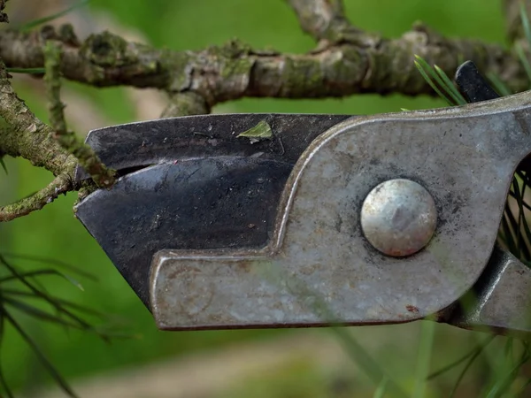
distance from camera to the thin twig at x=60, y=122 in inches? Roughly is fine. Number only.
6
Work out how far the green pine needle at x=26, y=71 is from the camera's viewpoint. Answer in inches. Roughly is fine. Number only.
8
quick q: the metal blade at x=203, y=137 under 4 inches from the cam? True or false?
false
what is distance of the metal pivot joint to the camera
Answer in inches. Roughly is fine. Number only.
7
Depth of the point at x=162, y=273 from the viewer in inches? Roughly is fine. Number only.
7
Is it more than 17 inches from the camera to the point at x=274, y=249? True or false?
false
Guess how far the point at x=435, y=126 is from the lens. Answer in inches. Roughly is fine. Number only.
8
Depth to the point at x=130, y=201, please. Answer in inches. Roughly is fine. Number only.
7
